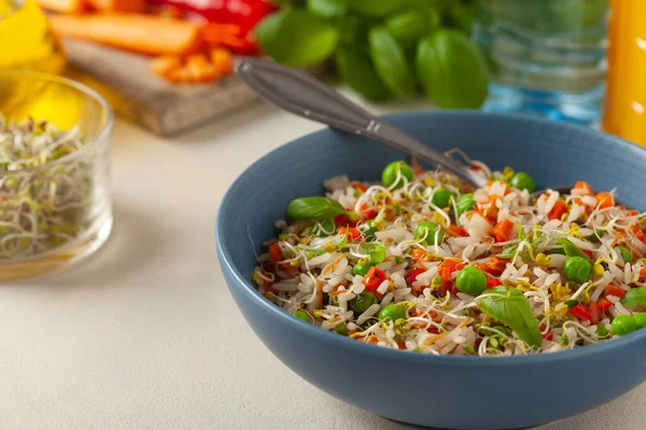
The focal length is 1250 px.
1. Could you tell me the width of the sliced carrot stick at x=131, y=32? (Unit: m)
approximately 0.020m
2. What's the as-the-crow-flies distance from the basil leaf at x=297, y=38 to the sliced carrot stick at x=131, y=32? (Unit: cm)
approximately 10.0cm
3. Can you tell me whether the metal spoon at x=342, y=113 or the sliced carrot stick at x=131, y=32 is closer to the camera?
the metal spoon
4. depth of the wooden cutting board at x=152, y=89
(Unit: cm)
approximately 64.3cm
